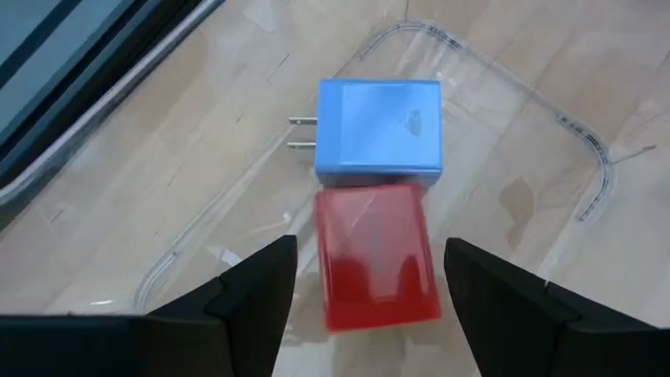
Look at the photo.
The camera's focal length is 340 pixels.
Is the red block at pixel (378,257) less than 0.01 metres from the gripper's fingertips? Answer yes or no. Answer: no
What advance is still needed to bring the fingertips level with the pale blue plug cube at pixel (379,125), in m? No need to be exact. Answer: 0.06
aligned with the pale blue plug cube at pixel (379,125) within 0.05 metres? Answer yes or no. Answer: yes
